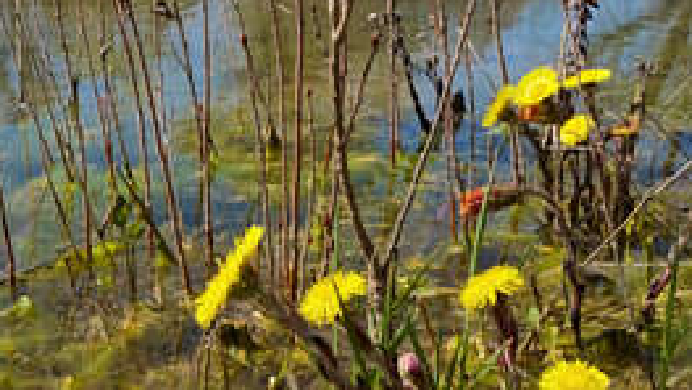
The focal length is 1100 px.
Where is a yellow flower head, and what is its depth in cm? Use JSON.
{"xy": [227, 278], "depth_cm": 30.4}
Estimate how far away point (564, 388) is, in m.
0.34
